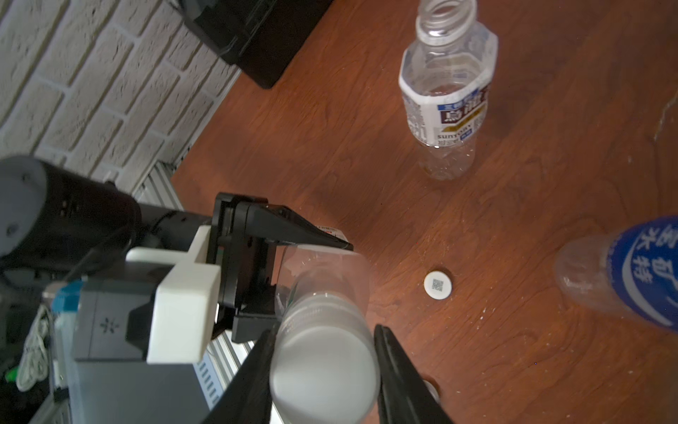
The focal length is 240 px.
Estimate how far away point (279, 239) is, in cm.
16.3
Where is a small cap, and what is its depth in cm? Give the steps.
Position in the image: (436, 281)
Edges: (424, 285), (451, 285)
Size in the image = 451 - 424 = 27 px
Actual size ≈ 3.0 cm
Depth = focal length * actual size / size in the image = 240 * 3.0 / 27 = 26.7 cm
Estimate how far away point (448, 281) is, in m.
0.278
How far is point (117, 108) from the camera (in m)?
0.499
